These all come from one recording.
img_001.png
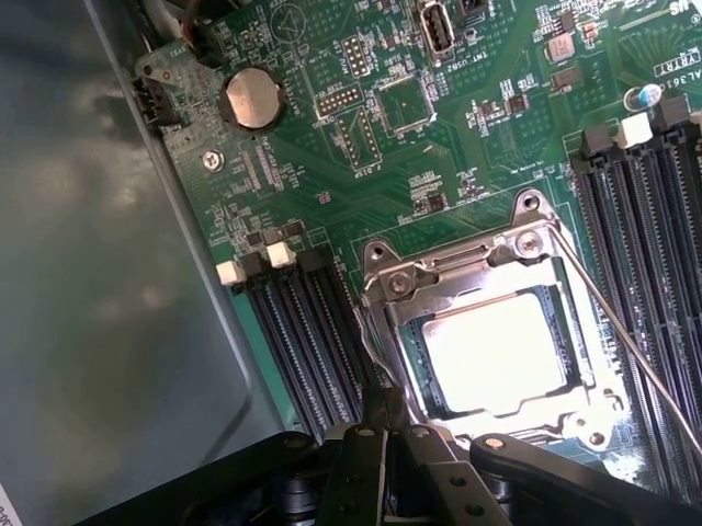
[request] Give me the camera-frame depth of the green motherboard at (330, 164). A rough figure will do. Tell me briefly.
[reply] 157 millimeters, roughly.
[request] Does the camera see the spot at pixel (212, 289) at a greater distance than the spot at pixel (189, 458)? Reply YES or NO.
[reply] YES
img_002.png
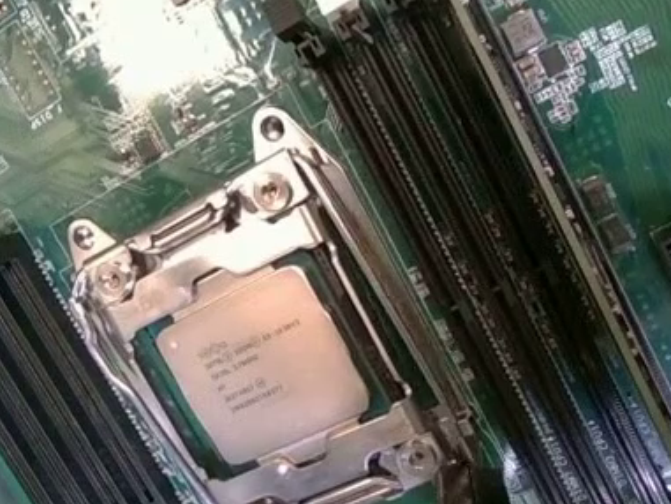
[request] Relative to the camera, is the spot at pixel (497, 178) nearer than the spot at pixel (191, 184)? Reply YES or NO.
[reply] YES
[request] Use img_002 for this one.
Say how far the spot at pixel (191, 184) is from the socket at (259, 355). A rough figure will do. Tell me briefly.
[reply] They're about 43 millimeters apart.
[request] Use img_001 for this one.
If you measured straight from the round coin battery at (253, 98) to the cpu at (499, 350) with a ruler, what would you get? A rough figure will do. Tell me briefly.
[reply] About 125 millimeters apart.
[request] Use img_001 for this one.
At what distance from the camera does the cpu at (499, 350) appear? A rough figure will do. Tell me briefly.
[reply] Approximately 156 millimeters.
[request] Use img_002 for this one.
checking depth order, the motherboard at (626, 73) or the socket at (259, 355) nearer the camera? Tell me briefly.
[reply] The motherboard, I think.
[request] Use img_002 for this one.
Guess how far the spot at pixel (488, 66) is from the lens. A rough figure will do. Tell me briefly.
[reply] It's roughly 113 millimeters from the lens.
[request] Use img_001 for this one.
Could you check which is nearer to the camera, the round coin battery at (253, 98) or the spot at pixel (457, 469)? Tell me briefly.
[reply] The spot at pixel (457, 469) is the nearer one.
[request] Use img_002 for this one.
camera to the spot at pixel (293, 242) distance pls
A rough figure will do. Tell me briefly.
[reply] Approximately 156 millimeters.
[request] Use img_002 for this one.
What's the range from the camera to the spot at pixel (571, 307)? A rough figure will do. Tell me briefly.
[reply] 147 millimeters, roughly.
